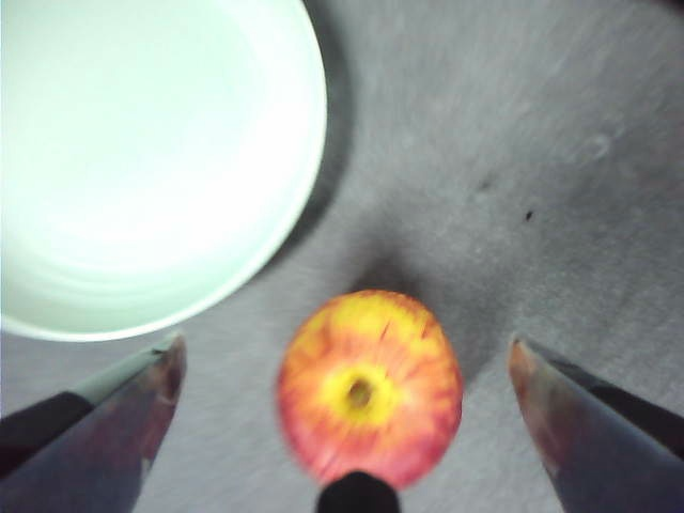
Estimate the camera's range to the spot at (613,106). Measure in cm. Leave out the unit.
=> 22.5
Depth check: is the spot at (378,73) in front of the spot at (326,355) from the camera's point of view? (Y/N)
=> N
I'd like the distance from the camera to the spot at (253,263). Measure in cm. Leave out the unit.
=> 20.3
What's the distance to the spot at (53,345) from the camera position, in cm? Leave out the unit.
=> 23.1
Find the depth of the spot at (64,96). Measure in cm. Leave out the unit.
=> 22.7
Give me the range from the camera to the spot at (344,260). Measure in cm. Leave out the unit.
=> 22.7
